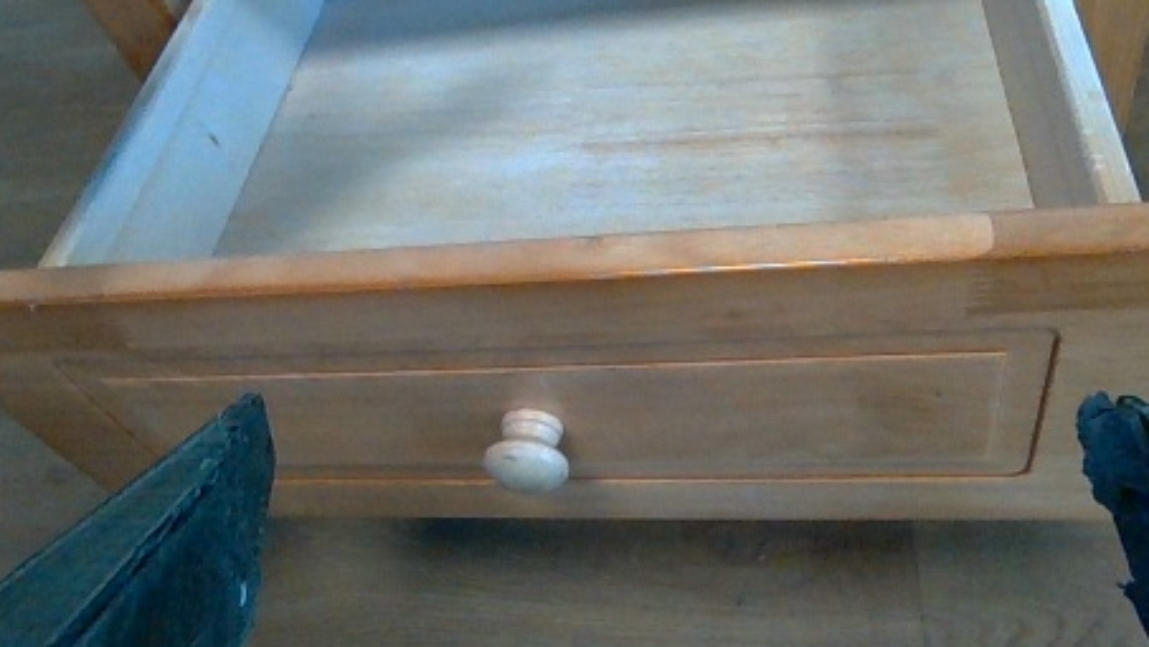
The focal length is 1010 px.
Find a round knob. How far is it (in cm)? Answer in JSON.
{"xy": [523, 463], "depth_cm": 29.0}
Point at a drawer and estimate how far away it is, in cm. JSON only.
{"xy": [711, 158], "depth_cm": 41.1}
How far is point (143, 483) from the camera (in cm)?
8.3
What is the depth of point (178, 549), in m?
0.079
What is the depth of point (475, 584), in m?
0.632
